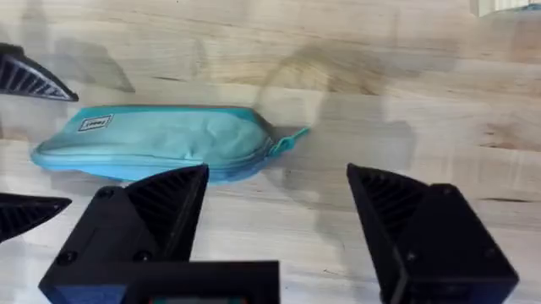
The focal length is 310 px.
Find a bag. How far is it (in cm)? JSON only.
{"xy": [161, 138], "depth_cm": 29.2}
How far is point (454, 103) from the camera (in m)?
0.334
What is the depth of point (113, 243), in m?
0.113
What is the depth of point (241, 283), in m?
0.094
